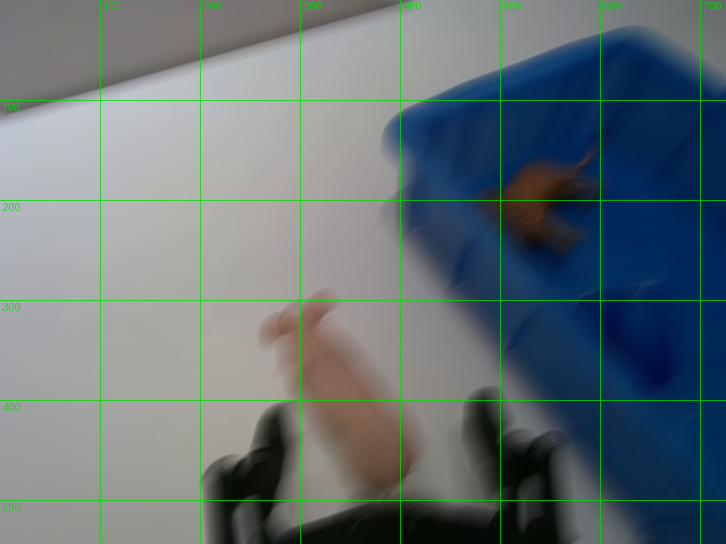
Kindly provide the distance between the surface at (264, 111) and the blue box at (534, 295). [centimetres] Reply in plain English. Roughly 26.0 centimetres.
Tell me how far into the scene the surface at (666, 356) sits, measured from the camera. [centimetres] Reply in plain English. About 19.5 centimetres.
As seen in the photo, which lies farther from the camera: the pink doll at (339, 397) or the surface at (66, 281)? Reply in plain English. Farther: the surface at (66, 281)
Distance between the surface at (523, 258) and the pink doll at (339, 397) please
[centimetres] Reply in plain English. It's about 8.9 centimetres.
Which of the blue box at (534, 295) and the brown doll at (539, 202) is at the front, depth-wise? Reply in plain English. The blue box, I think.
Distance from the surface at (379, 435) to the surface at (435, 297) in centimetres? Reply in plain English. Roughly 10.9 centimetres in a straight line.
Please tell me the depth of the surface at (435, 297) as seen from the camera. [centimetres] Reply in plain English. About 25.2 centimetres.
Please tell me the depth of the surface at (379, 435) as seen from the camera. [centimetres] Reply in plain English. Maybe 15.8 centimetres.
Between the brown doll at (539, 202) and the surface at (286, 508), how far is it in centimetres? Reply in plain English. My estimate is 20.0 centimetres.
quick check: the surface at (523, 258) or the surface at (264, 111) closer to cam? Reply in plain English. The closer one is the surface at (523, 258).
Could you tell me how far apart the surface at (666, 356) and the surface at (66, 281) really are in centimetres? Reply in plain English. ~31.5 centimetres
